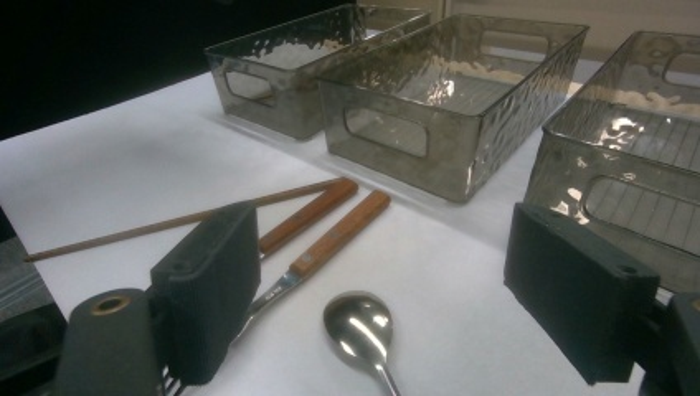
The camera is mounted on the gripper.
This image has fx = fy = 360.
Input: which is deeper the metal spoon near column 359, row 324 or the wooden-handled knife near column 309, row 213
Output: wooden-handled knife
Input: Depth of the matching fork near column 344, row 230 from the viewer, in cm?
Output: 25.6
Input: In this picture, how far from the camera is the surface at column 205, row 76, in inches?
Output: 22.0
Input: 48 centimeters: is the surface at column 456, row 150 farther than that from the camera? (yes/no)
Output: No.
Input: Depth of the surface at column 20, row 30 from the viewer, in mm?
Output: 503
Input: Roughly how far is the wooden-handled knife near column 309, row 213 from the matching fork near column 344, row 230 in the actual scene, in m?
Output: 0.033
